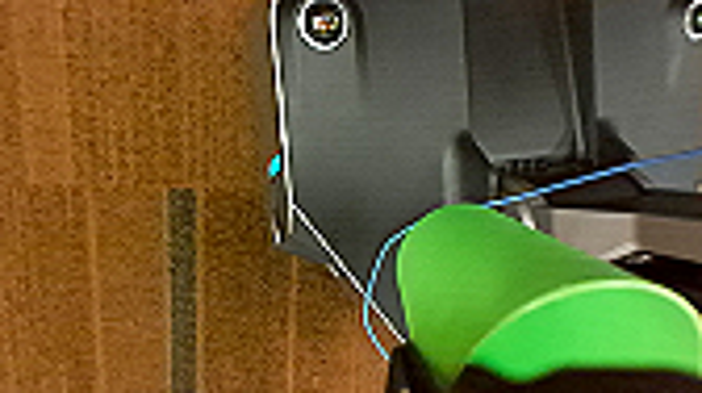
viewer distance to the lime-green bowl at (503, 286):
11 centimetres
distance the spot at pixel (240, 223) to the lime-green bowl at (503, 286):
65 centimetres
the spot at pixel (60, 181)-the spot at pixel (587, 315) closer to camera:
The spot at pixel (587, 315)
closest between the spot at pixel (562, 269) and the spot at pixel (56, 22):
The spot at pixel (562, 269)
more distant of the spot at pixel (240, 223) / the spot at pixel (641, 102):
The spot at pixel (240, 223)
